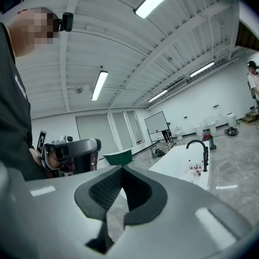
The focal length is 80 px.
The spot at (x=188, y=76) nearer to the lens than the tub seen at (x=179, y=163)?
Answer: Nope.
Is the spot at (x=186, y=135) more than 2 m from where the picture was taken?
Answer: Yep.
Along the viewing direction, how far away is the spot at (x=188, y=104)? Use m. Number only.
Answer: 3.69
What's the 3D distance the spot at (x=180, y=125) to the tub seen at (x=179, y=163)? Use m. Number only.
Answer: 3.69
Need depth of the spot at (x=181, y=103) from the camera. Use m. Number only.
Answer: 3.94
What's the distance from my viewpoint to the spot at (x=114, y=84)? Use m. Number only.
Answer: 2.44
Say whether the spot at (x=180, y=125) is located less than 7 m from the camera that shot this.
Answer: Yep.
